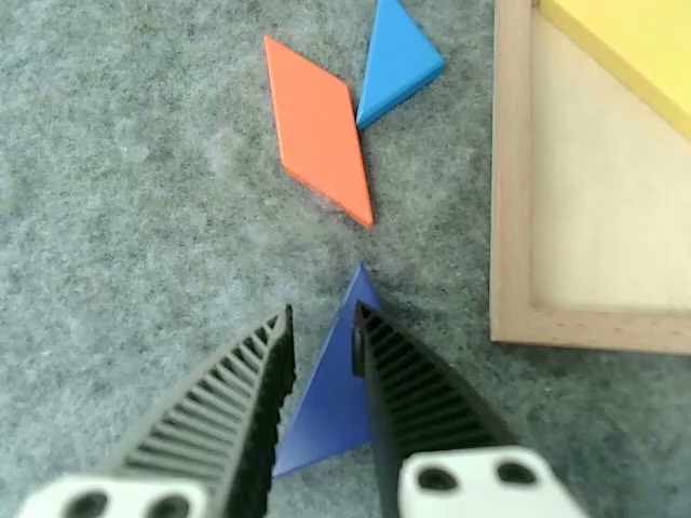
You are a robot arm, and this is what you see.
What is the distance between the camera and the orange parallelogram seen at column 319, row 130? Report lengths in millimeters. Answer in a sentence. The orange parallelogram seen at column 319, row 130 has a depth from the camera of 156 millimeters.
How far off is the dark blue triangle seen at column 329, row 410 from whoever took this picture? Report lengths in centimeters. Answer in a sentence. The estimated depth of the dark blue triangle seen at column 329, row 410 from the camera is 13.7 centimeters.
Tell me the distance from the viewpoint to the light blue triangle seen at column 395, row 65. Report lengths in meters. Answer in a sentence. The depth of the light blue triangle seen at column 395, row 65 is 0.157 meters.
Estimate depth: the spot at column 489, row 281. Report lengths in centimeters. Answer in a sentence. The z-distance from the camera to the spot at column 489, row 281 is 14.8 centimeters.
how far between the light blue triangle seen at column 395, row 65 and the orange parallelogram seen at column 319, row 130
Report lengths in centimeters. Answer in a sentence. From the light blue triangle seen at column 395, row 65 to the orange parallelogram seen at column 319, row 130 it is 3.2 centimeters.
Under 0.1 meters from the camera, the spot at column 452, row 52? No
